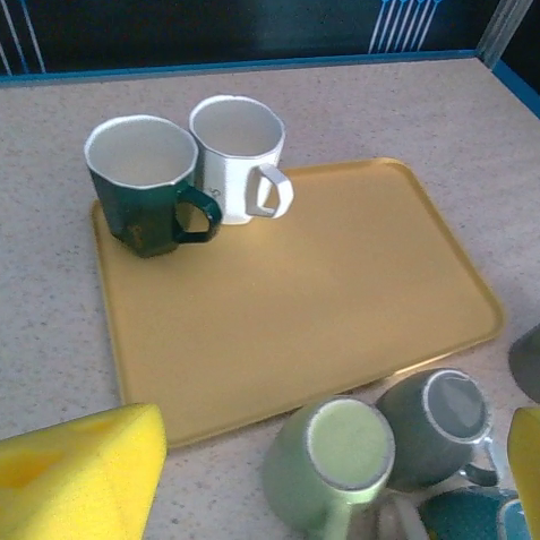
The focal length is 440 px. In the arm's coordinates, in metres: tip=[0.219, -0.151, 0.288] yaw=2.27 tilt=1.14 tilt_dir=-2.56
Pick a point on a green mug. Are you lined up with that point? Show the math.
Green mug: at (327, 463)
Where the gripper would land, going straight down: below the picture
Offset right in the picture ≈ 0.042 m
Offset up in the picture ≈ 0.036 m
Picture right, in the arm's axes = (cos(yaw), sin(yaw)) = (cos(2.27), sin(2.27)) = (-0.644, 0.765)
Picture up, in the arm's axes = (-sin(yaw), cos(yaw)) = (-0.765, -0.644)
Move = offset right * picture right + offset up * picture up = 0.042 * (-0.644, 0.765) + 0.036 * (-0.765, -0.644) = (-0.055, 0.009) m
Goal = tip + move = (0.219, -0.151) + (-0.055, 0.009) = (0.164, -0.142) m
Distance to move = sqrt((-0.055)^2 + 0.009^2) = 0.056 m
Lined up (within 0.02 m)? 0.056 >= 0.02, so no
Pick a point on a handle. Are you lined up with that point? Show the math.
Handle: at (267, 171)
Where the gripper would land, going straight down: below the picture
Offset right in the picture ≈ -0.018 m
Offset up in the picture ≈ 0.267 m
Picture right, in the arm's axes = (cos(yaw), sin(yaw)) = (cos(2.27), sin(2.27)) = (-0.644, 0.765)
Picture up, in the arm's axes = (-sin(yaw), cos(yaw)) = (-0.765, -0.644)
Move = offset right * picture right + offset up * picture up = -0.018 * (-0.644, 0.765) + 0.267 * (-0.765, -0.644) = (-0.193, -0.186) m
Goal = tip + move = (0.219, -0.151) + (-0.193, -0.186) = (0.026, -0.337) m
Distance to move = sqrt((-0.193)^2 + (-0.186)^2) = 0.268 m
Lined up (within 0.02 m)? 0.268 >= 0.02, so no
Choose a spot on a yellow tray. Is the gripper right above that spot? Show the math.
Yellow tray: at (298, 308)
Where the gripper would land, going straight down: below the picture
Offset right in the picture ≈ 0.033 m
Offset up in the picture ≈ 0.197 m
Picture right, in the arm's axes = (cos(yaw), sin(yaw)) = (cos(2.27), sin(2.27)) = (-0.644, 0.765)
Picture up, in the arm's axes = (-sin(yaw), cos(yaw)) = (-0.765, -0.644)
Move = offset right * picture right + offset up * picture up = 0.033 * (-0.644, 0.765) + 0.197 * (-0.765, -0.644) = (-0.172, -0.102) m
Goal = tip + move = (0.219, -0.151) + (-0.172, -0.102) = (0.047, -0.253) m
Distance to move = sqrt((-0.172)^2 + (-0.102)^2) = 0.200 m
Lined up (within 0.02 m)? 0.200 >= 0.02, so no
